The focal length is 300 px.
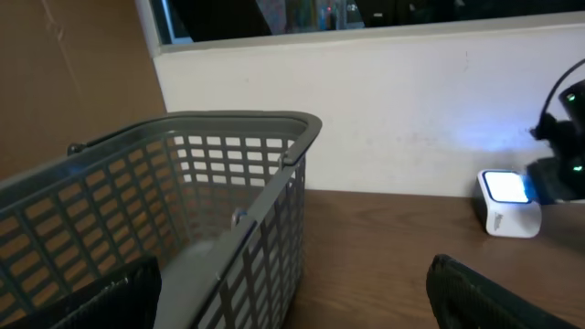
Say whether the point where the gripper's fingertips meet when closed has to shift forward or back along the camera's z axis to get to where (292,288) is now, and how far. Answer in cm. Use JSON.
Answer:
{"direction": "forward", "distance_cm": 32.0}

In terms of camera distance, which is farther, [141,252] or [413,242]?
[413,242]

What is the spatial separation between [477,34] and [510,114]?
0.581 ft

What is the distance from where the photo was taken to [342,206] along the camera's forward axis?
70.4 cm

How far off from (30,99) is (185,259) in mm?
354

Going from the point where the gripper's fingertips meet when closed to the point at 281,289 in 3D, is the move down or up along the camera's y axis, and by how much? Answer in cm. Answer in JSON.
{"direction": "down", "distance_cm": 11.4}

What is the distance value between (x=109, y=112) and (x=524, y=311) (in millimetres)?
697

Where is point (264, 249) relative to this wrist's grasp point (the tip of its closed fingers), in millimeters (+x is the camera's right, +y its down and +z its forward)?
(-26, 42, 172)

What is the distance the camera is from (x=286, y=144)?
434mm

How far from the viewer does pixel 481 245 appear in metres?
0.546

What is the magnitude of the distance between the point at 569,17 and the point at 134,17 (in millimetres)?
867

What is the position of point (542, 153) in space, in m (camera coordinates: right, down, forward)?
(0.519, -0.023, 0.614)

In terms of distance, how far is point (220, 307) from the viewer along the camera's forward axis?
195 mm

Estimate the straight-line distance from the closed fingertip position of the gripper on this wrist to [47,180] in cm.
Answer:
35.9

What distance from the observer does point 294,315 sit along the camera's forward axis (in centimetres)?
44.7

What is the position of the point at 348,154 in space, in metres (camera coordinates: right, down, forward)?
(0.131, -0.024, 0.718)

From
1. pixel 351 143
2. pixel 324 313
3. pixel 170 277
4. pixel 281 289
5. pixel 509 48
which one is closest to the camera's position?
pixel 281 289

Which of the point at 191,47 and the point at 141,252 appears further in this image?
the point at 191,47

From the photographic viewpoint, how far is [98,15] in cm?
57.0

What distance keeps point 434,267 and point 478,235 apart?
1.922 ft

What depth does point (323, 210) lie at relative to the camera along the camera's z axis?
27.34 inches

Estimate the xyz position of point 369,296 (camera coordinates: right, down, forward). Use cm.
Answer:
(11.9, 20.8, 46.7)

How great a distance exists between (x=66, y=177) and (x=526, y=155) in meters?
0.810

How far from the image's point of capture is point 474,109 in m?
0.608

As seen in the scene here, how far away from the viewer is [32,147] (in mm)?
463

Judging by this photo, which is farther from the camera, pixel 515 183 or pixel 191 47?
pixel 191 47

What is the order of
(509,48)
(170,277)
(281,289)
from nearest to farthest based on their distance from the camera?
1. (281,289)
2. (170,277)
3. (509,48)
